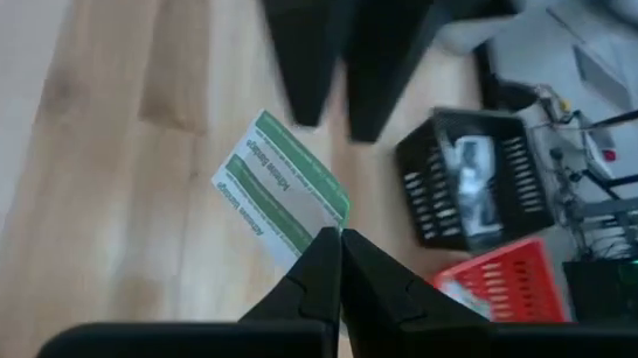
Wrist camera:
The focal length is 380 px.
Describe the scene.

A dark gripper is over a light wooden surface, with a green and white printed packet near its fingers. A black basket and a red basket sit off to the right. Beyond them is a blurry grey area with cables and assorted equipment.

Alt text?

A robot gripper reaches over a wooden tabletop with a small printed packet and two plastic baskets.

How far does the pale-green wrapped strip at (277, 195) lie from the point of view of this shot?

It's about 0.119 metres away.

Tell me how far into the scene pixel (295, 196) sits, measured from the camera.

0.117 metres.

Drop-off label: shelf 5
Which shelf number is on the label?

Shelf 5

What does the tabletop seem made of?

Light-coloured wood

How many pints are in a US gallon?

There are 8 US pints in a US gallon.

